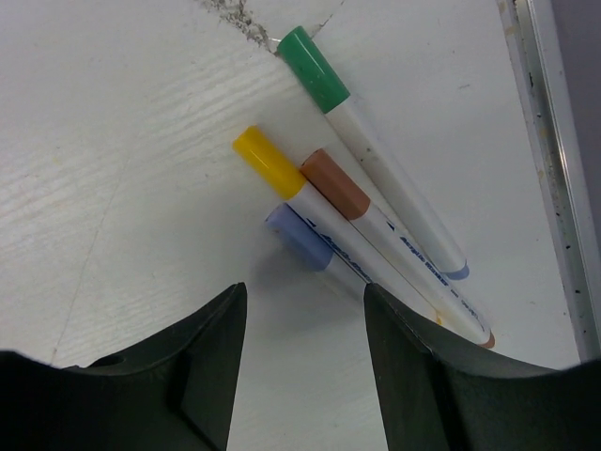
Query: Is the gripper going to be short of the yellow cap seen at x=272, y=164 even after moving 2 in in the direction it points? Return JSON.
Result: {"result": false}
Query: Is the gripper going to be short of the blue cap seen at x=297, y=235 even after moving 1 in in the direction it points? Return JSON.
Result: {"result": false}
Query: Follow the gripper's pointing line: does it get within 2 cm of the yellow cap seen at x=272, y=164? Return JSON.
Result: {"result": false}
